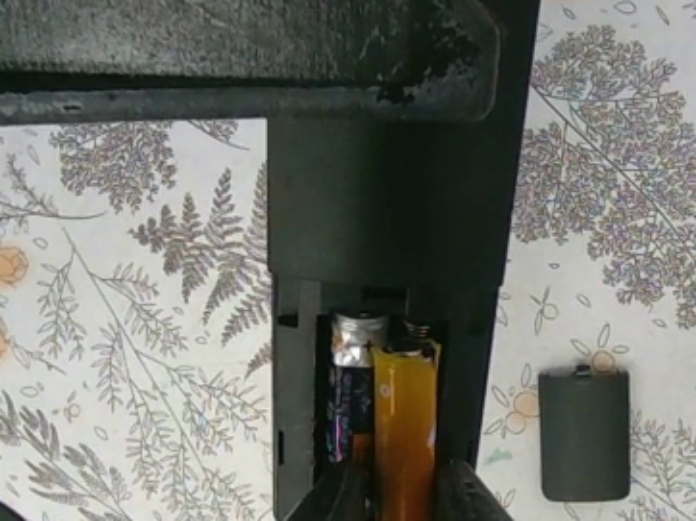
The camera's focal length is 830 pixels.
Q1. Please, the length of the small black cover at 585,462?
Options: 4.0 inches | 6.8 inches | 2.3 inches | 1.3 inches
A1. 2.3 inches

Q2. Tell me the width of the small black cover at 585,462 in the real world.
Options: 0.9 inches | 2.3 inches | 1.4 inches | 0.5 inches
A2. 1.4 inches

Q3. What's the distance to the orange battery at 410,358 from the camera position?
Options: 15.4 inches | 8.9 inches | 5.2 inches
A3. 5.2 inches

